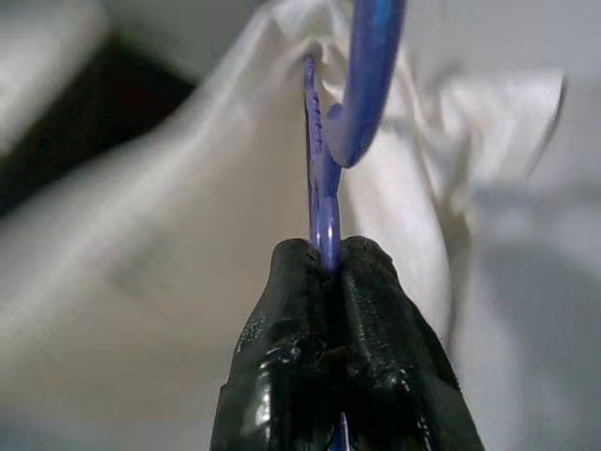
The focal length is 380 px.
Q: The spot at pixel 531,364 to the purple bar at 328,188, how far?
A: roughly 11.3 centimeters
Q: Could you estimate how far the purple bar at 328,188 is from the camera?
A: roughly 9.5 centimeters
Q: Do you think the spot at pixel 531,364 or the spot at pixel 524,130 is closer to the camera?
A: the spot at pixel 531,364
Q: The spot at pixel 321,255 and the spot at pixel 421,194: which is further from the camera?
A: the spot at pixel 421,194
